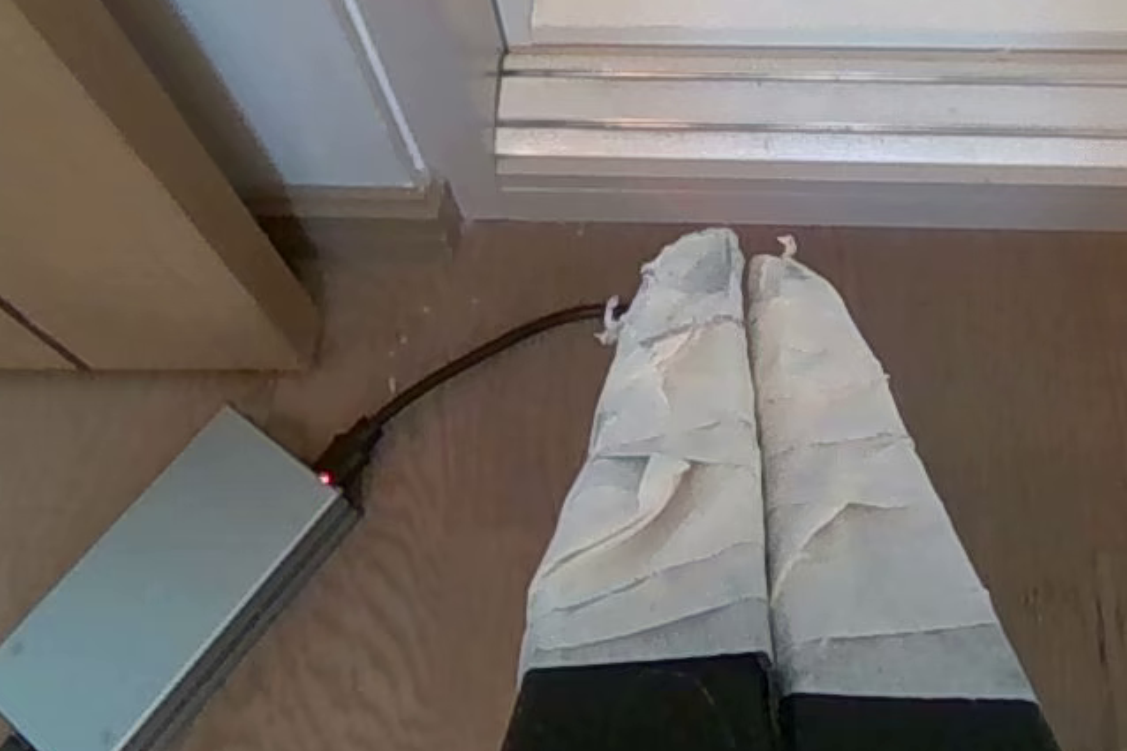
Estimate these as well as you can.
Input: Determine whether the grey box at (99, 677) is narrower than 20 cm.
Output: Yes
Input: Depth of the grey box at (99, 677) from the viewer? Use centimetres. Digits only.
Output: 65.2
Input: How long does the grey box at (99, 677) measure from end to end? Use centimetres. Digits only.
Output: 21.1
